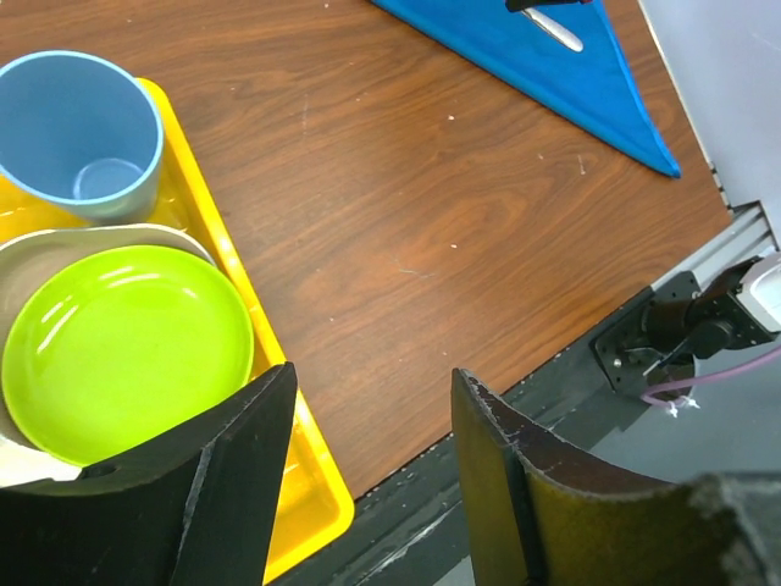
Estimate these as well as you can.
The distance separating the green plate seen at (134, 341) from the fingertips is 10 in.
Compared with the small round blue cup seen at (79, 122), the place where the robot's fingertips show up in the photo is lower.
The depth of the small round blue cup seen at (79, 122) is 13 in.
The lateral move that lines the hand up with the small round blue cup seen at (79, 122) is 8 in left.
